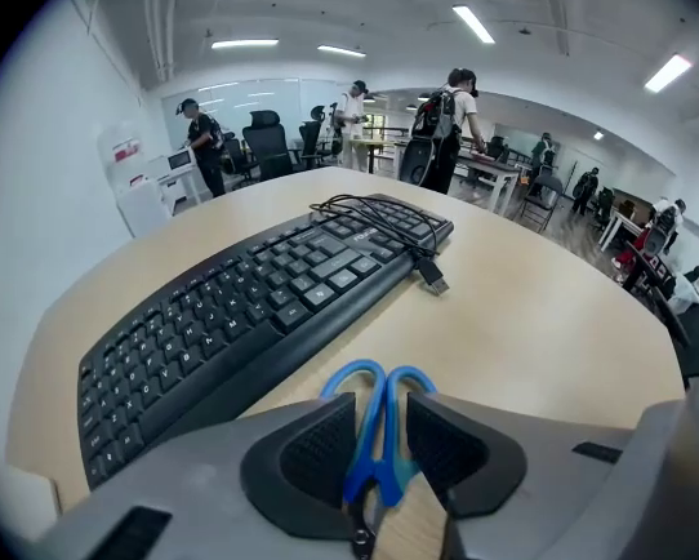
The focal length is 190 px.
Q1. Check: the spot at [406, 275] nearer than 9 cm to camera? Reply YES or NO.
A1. NO

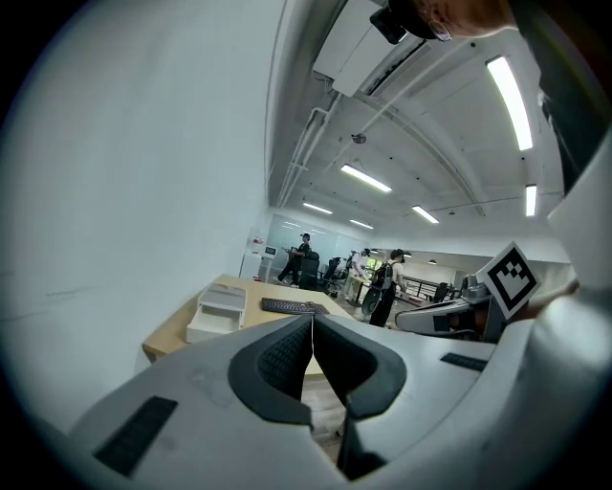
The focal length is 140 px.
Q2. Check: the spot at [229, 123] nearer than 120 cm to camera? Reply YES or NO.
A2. YES

